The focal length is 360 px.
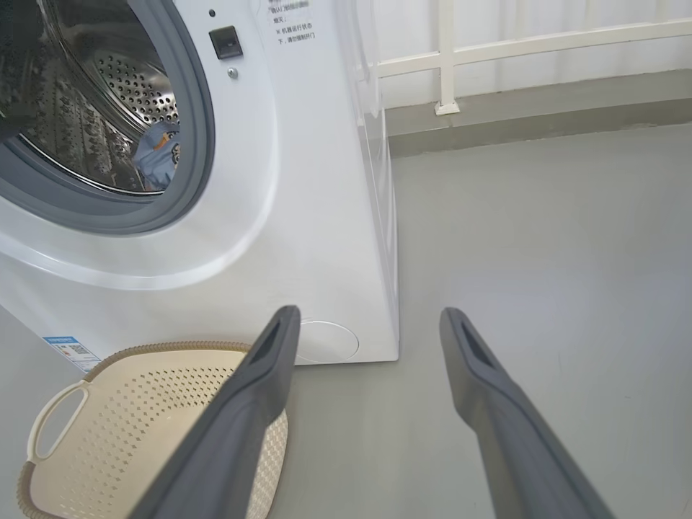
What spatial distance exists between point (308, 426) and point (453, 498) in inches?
8.26

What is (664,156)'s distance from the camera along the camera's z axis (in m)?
0.780

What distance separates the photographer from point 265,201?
1.197 ft

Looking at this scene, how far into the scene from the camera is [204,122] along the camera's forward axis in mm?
324

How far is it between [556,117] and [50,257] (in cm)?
111.3

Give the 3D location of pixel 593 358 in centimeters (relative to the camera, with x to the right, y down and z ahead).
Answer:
(35.0, 14.1, 47.9)

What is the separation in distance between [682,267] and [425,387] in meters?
0.484

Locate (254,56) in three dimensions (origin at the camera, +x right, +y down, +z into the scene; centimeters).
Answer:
(-7.4, -16.3, 28.1)

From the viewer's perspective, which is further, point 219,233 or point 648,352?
point 648,352

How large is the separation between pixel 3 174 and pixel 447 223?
0.721m

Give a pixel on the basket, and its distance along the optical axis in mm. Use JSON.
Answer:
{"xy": [135, 425], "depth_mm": 528}

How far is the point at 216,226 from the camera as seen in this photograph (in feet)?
1.330

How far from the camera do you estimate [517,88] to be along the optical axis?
104.9 cm

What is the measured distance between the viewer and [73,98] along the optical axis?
50.6 centimetres

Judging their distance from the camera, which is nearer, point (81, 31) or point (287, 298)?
point (287, 298)

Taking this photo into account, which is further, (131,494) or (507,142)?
(507,142)

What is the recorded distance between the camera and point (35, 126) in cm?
45.0

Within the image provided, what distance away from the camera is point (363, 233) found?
0.370 metres
